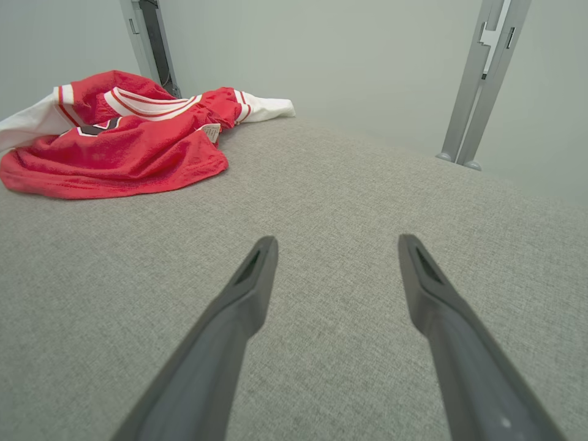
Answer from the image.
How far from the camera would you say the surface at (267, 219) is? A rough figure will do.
27 cm.
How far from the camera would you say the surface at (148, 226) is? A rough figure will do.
27 cm.
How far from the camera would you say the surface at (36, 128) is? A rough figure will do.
35 cm.
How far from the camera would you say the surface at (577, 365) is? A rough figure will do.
15 cm.
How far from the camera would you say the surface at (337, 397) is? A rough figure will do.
16 cm.
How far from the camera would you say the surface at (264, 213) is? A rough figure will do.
28 cm.
